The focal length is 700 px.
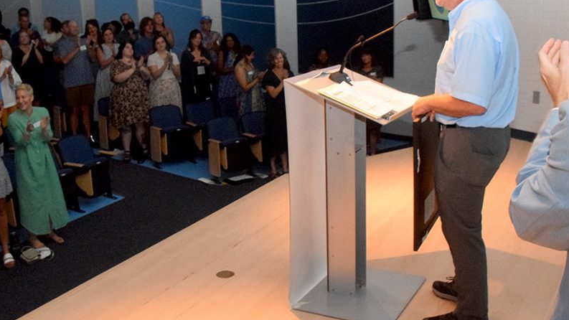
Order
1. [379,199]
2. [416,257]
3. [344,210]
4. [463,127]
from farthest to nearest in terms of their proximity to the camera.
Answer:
[379,199], [416,257], [344,210], [463,127]

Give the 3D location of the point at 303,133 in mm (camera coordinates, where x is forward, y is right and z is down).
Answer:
(3088, 82, -116)

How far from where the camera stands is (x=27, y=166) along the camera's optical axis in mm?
5037

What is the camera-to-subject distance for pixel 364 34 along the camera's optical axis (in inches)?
366

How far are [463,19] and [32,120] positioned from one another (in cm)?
355

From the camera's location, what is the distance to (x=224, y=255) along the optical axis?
13.0 feet

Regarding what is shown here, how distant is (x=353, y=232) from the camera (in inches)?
125

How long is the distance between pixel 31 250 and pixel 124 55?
3197mm

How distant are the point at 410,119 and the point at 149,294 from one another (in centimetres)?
624

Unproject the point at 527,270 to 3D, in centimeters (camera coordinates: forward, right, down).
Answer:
(359, 123, 56)

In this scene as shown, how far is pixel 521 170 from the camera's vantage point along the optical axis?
1.38m

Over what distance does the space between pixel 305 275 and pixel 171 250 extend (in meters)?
1.05

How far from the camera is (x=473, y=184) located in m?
2.70

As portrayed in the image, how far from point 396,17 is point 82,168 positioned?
4.78 meters

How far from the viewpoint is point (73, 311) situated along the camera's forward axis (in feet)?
11.0

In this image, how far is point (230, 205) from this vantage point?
4845 millimetres

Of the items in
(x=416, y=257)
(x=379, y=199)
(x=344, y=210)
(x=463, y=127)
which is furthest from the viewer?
(x=379, y=199)

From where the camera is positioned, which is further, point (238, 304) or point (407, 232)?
point (407, 232)

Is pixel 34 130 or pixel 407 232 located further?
pixel 34 130

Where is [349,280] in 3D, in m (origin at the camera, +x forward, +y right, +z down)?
(3.26, 0.30, 0.55)

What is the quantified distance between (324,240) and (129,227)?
2.87m

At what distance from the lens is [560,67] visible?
1.43 metres

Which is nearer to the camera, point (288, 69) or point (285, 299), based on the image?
point (285, 299)
